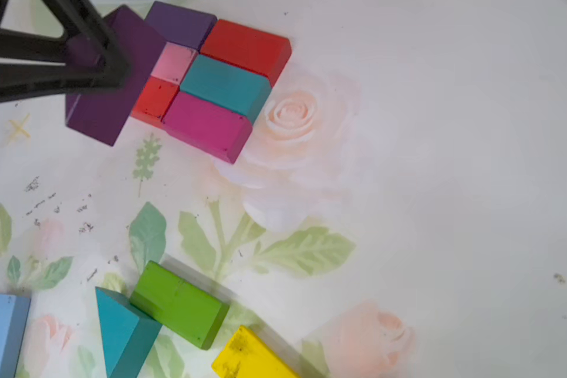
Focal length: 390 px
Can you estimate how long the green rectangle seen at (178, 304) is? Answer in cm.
Probably 6.1 centimetres.
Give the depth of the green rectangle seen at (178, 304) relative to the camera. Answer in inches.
It's roughly 9.7 inches from the lens.
